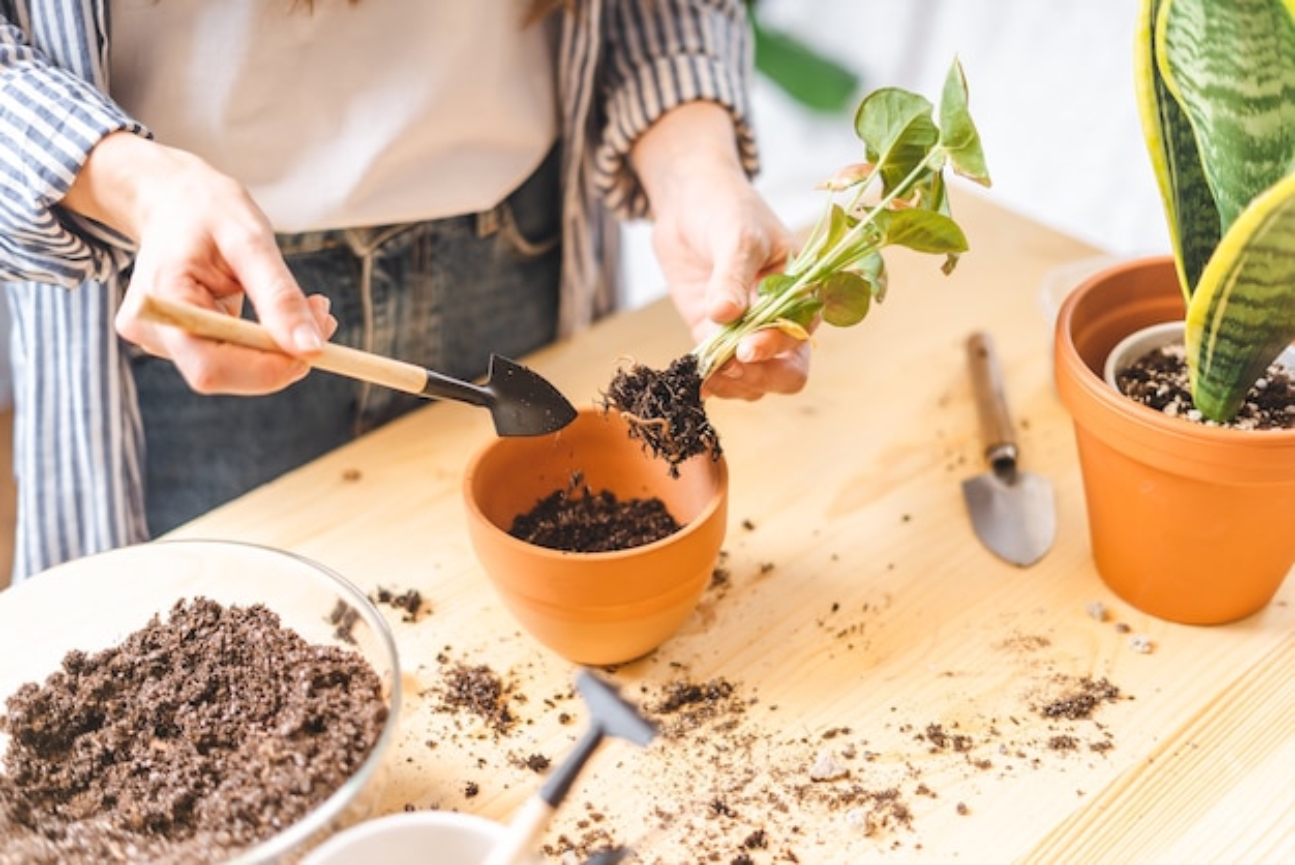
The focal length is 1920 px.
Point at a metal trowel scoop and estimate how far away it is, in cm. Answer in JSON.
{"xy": [499, 388], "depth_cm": 94.9}
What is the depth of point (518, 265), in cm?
122.5
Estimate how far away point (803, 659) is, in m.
0.973
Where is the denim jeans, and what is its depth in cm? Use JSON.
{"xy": [373, 313], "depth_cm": 114.6}
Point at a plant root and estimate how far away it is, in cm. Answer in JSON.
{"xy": [665, 410], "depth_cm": 94.9}
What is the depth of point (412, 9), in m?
1.054
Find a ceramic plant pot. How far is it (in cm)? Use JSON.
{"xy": [594, 580], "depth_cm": 90.4}
